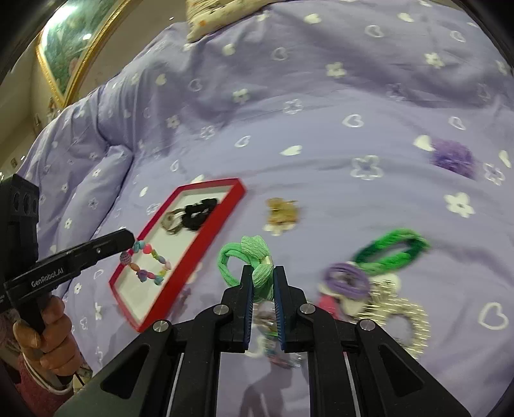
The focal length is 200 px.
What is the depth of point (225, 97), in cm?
44.1
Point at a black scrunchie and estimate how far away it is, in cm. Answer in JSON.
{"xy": [200, 215], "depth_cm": 31.4}
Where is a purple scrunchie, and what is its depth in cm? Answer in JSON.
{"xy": [357, 291], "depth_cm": 14.9}
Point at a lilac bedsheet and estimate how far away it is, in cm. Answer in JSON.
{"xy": [277, 100], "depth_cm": 41.1}
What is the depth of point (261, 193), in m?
0.31
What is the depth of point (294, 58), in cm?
34.8
